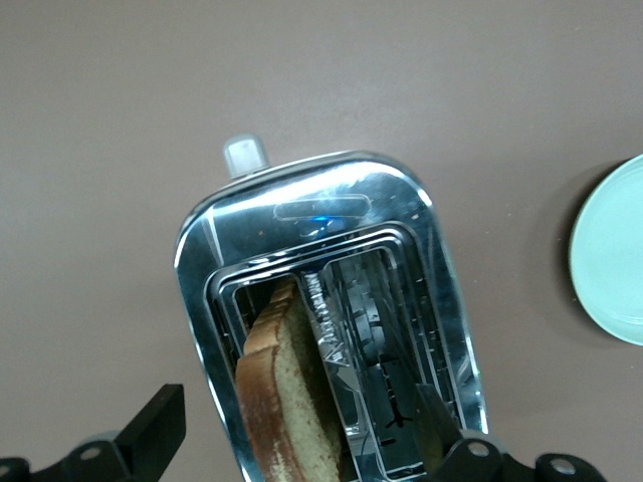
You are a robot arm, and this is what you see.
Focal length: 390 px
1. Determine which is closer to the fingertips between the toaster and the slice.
the slice
